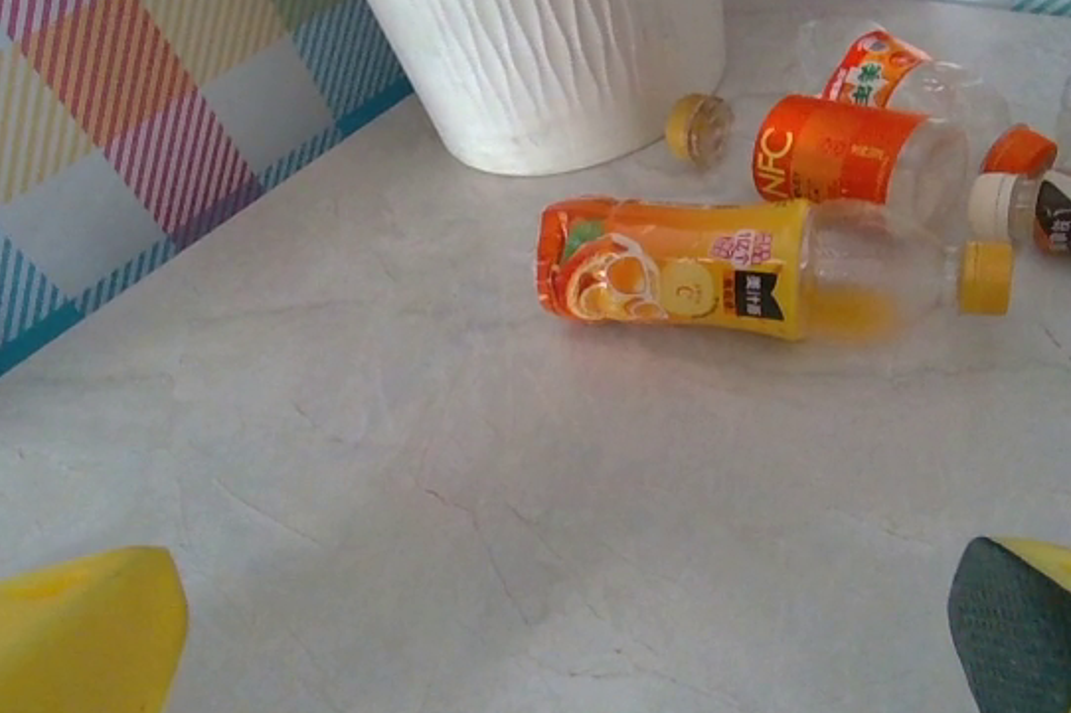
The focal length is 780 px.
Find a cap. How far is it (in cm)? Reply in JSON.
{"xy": [988, 259], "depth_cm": 30.6}
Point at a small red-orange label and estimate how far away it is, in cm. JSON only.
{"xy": [823, 149], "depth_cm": 37.1}
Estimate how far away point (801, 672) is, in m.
0.259
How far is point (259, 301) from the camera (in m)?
0.506
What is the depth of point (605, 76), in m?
0.463
